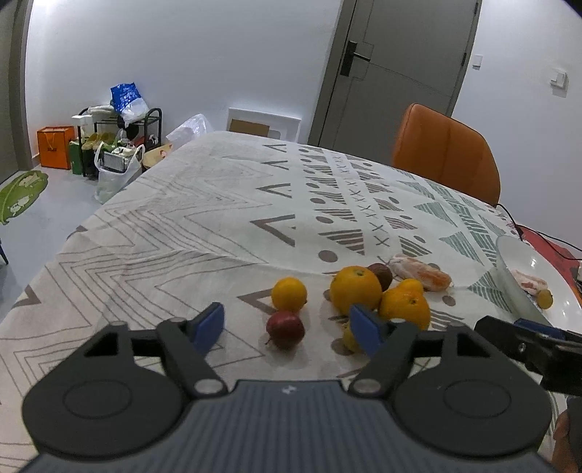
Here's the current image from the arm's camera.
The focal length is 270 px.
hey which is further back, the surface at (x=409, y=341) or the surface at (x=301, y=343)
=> The surface at (x=301, y=343)
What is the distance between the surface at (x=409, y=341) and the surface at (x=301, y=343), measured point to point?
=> 10 centimetres
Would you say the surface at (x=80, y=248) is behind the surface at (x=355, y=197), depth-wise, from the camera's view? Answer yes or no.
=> No
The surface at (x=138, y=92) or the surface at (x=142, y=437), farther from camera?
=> The surface at (x=138, y=92)
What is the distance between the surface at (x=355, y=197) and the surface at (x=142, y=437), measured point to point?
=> 35 centimetres
